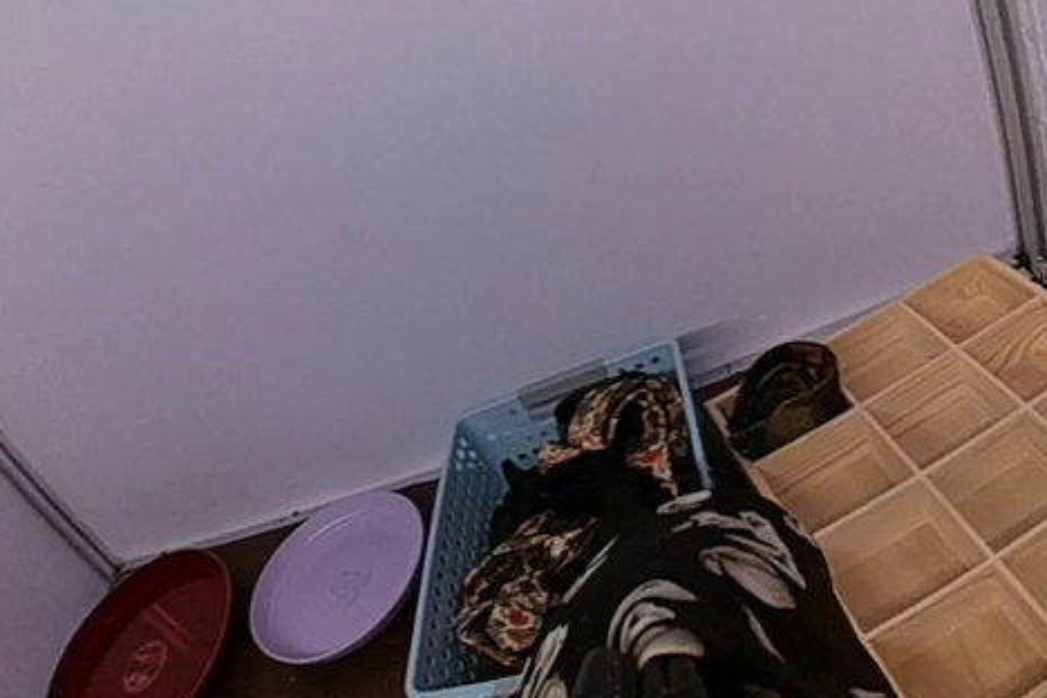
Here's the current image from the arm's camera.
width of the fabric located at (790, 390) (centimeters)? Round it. Roughly 9 centimeters.
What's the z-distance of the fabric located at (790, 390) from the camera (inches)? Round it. 21 inches from the camera.
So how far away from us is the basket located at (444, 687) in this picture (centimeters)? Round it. Somewhere near 43 centimeters.
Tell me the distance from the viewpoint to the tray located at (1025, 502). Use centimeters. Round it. The depth is 41 centimeters.
